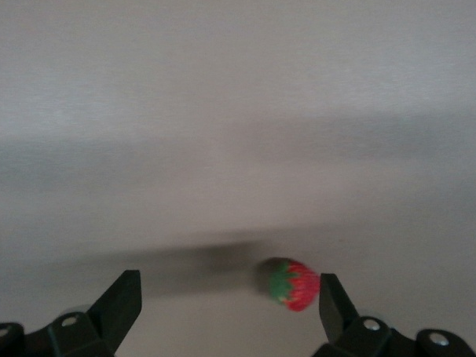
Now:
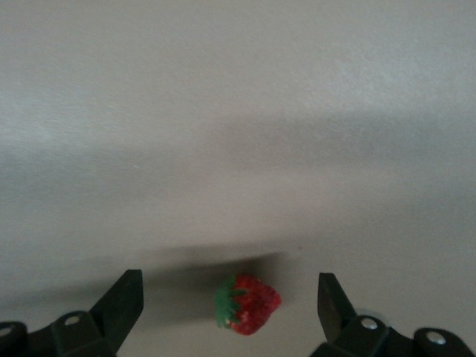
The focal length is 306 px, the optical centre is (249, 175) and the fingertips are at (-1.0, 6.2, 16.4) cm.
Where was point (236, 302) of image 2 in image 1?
[290, 283]
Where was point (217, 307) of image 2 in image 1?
[272, 286]
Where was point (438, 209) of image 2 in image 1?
[449, 203]
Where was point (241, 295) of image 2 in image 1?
[293, 277]
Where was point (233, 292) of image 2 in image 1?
[287, 274]
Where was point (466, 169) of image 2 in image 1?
[475, 168]
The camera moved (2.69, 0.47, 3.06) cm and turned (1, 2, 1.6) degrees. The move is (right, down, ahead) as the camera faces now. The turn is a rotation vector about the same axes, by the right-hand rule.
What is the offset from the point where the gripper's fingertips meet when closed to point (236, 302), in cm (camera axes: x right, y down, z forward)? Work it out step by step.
Match in image 1: (290, 283)
Lens distortion: small
Without the rotation = (290, 283) rotated by (-1, -2, -1.6) degrees = (282, 288)
Disparity in x = 282 − 236 = 46 px
Pixels from centre = 282 − 249 = 33 px
Depth = (focal length × move right − pixels from centre × move ahead) / disparity = (306 × 2.69 − 33 × 3.06) / 46 = (823.14 − 100.98) / 46 = 722.16 / 46 = 15.7 cm
Right of the camera = (x − centre x) × depth / focal length = (236 − 249) × 15.7 / 306 = -0.7 cm
Down from the camera = (y − centre y) × depth / focal length = (302 − 175) × 15.7 / 306 = 6.5 cm
Offset = (right, down, depth) − fingertips = (-0.7, 6.5, 15.7) − (-1.0, 6.2, 16.4) = (0.3, 0.3, -0.7) cm
Is that point where the fingertips would close? yes
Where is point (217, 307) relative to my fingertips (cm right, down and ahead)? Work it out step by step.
Match in image 1: (272, 286)
Lens distortion: small
Without the rotation = (272, 286) rotated by (-1, -2, -1.6) degrees = (265, 291)
Disparity in x = 265 − 217 = 48 px
Pixels from centre = 265 − 249 = 16 px
Depth = (focal length × move right − pixels from centre × move ahead) / disparity = (306 × 2.69 − 16 × 3.06) / 48 = (823.14 − 48.96) / 48 = 774.18 / 48 = 16.1 cm
Right of the camera ≈ -1.7 cm
Down from the camera ≈ 7.1 cm
Offset = (right, down, depth) − fingertips = (-1.7, 7.1, 16.1) − (-1.0, 6.2, 16.4) = (-0.7, 0.9, -0.3) cm
Is that point where the fingertips would close? yes
